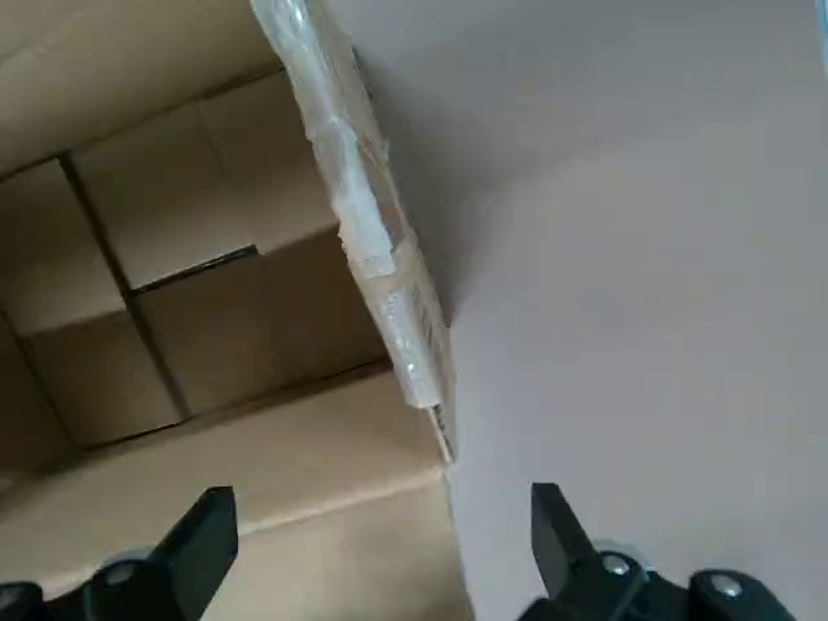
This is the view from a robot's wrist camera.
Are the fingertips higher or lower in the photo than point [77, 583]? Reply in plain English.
The fingertips are higher in the photo.

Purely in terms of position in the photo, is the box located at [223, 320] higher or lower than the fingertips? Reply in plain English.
The box located at [223, 320] is higher in the photo.

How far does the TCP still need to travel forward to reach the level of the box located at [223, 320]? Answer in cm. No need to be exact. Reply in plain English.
Depth-wise, along the approach, the box located at [223, 320] lies in front of the fingers by 24 centimeters.

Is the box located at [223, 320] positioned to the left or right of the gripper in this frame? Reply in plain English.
To reach the box located at [223, 320], the hand has to go left.

